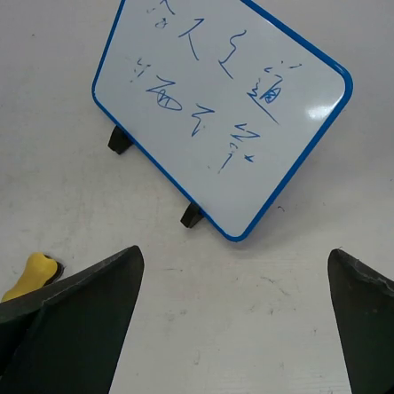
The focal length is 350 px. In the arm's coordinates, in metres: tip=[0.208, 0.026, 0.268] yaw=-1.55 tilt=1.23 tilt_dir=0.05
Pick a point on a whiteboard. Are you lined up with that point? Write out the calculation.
Whiteboard: pixel (221, 97)
Going straight down, the gripper lands at: (262, 308)
Error right in the image ≈ -0.038 m
Error up in the image ≈ 0.207 m
Image right, in the arm's axes = (cos(yaw), sin(yaw)) = (cos(-1.55), sin(-1.55)) = (0.021, -1.000)
Image up, in the arm's axes = (-sin(yaw), cos(yaw)) = (1.000, 0.021)
Move = error right × image right + error up × image up = -0.038 × (0.021, -1.000) + 0.207 × (1.000, 0.021) = (0.206, 0.042) m
New position = tip + move = (0.208, 0.026) + (0.206, 0.042) = (0.414, 0.068) m
Distance to move = √(0.206² + 0.042²) = 0.210 m
Lined up (within 0.02 m)? 0.210 ≥ 0.02, so no
